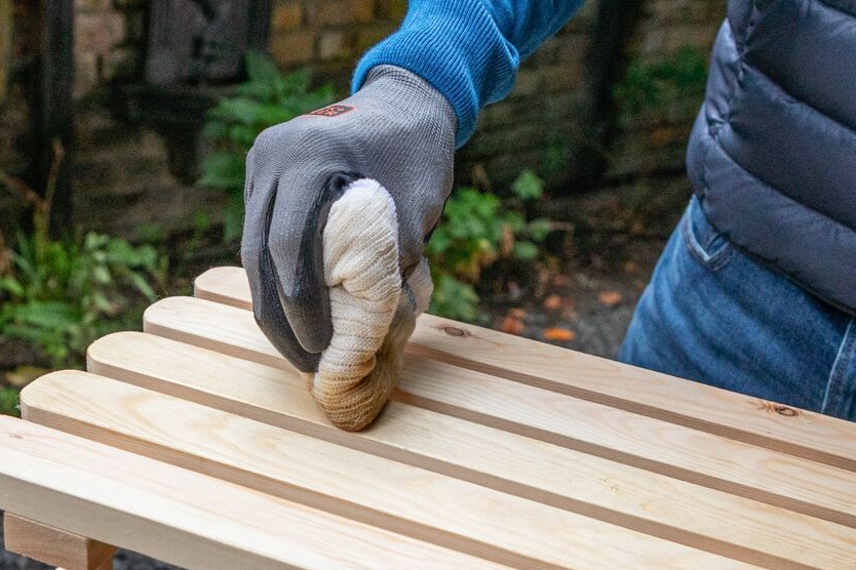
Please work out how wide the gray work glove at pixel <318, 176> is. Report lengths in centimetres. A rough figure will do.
11 centimetres.
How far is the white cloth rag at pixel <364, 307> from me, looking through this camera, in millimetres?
832 millimetres.
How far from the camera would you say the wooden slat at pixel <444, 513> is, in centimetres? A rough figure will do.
80 centimetres.
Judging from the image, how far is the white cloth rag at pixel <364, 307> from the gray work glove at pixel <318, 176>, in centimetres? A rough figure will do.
7 centimetres.
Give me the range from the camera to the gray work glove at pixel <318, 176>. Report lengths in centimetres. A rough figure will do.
82 centimetres.
